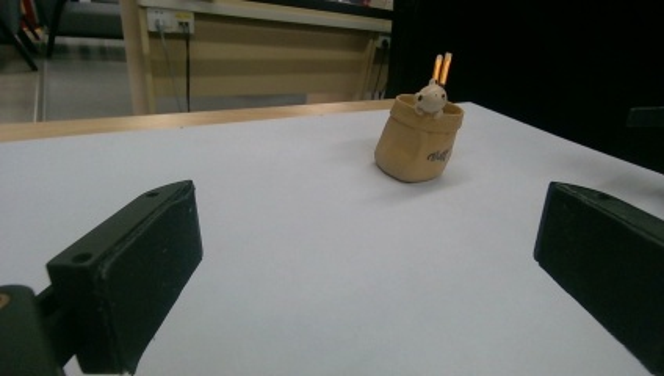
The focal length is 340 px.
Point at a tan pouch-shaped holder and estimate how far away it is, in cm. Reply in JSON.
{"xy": [415, 143], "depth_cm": 34.3}
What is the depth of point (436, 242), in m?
0.281
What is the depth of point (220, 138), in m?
0.388
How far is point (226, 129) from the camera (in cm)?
41.3
